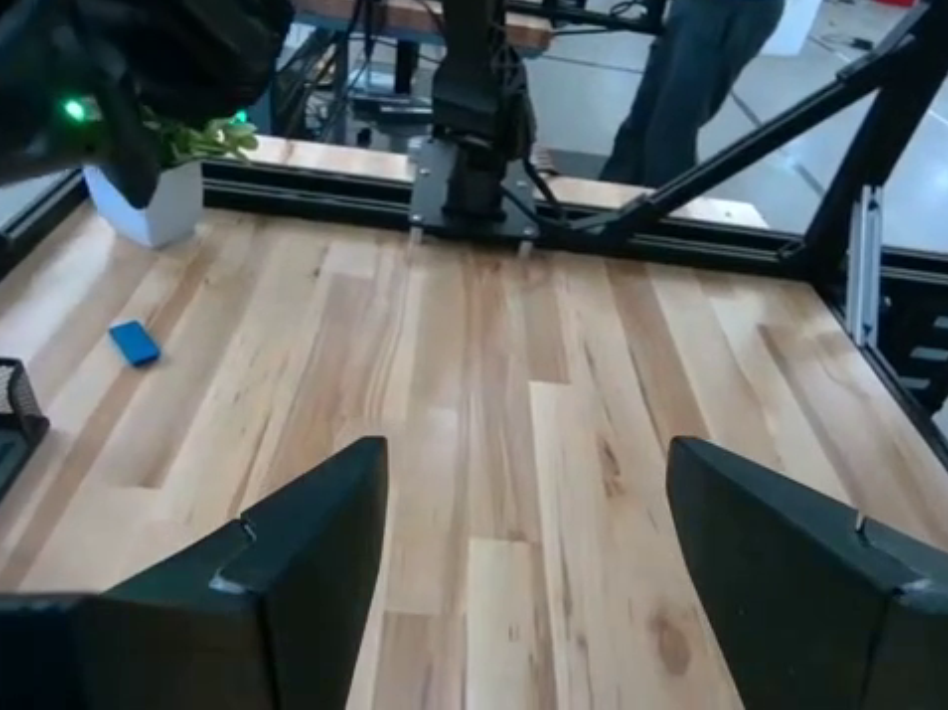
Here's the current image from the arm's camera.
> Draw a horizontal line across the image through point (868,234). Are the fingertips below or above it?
below
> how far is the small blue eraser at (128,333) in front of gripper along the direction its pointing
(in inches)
13.1
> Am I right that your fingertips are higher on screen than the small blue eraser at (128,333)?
no
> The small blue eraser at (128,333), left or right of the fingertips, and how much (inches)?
10.3 to the left
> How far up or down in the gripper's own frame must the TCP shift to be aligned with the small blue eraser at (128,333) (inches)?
3.3 down
